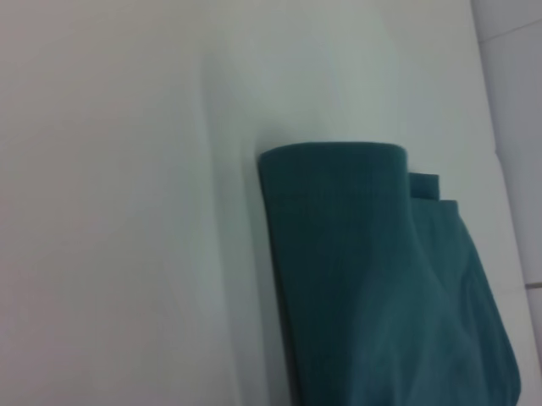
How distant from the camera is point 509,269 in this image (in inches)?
24.92

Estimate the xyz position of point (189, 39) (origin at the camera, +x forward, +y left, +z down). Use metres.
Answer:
(0.208, 0.030, -0.067)

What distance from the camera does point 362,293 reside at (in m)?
0.204

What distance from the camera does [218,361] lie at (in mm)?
180

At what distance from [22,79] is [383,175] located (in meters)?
0.134

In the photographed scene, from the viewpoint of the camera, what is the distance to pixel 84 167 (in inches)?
5.97

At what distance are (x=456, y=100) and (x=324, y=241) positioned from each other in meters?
0.456

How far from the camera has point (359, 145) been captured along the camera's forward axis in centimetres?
20.8

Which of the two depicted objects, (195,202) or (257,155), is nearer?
(195,202)

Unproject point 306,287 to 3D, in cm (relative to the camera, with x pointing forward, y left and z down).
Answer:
(20.9, -1.7, 3.3)

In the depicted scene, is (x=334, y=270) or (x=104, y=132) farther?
(x=334, y=270)

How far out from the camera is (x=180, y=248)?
17.7 centimetres

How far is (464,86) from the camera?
656 mm

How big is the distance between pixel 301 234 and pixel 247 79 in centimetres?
7.9

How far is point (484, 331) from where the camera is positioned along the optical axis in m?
0.348

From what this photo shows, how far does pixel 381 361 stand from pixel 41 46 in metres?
0.167

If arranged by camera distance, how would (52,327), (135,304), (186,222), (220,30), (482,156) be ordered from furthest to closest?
1. (482,156)
2. (220,30)
3. (186,222)
4. (135,304)
5. (52,327)

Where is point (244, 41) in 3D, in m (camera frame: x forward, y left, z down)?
(0.242, 0.010, -0.078)

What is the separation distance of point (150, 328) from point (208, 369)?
2.9 cm

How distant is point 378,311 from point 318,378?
36mm

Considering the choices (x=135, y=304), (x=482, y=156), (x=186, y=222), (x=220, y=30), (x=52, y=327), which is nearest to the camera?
(x=52, y=327)

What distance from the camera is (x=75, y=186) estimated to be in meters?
0.148

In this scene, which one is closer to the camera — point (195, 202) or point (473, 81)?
point (195, 202)
